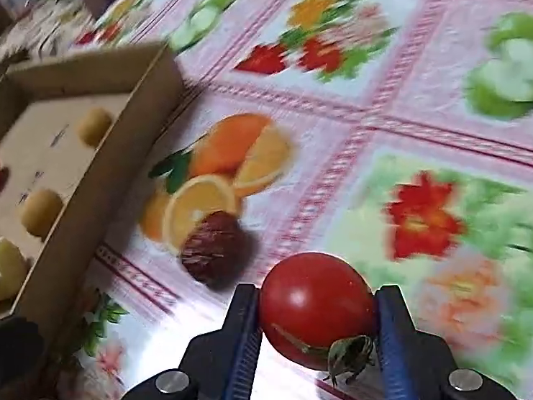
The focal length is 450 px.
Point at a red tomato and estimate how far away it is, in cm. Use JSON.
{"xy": [312, 297], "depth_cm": 10.6}
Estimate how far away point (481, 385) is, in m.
0.075
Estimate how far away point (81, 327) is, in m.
0.185
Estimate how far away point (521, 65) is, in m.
0.205
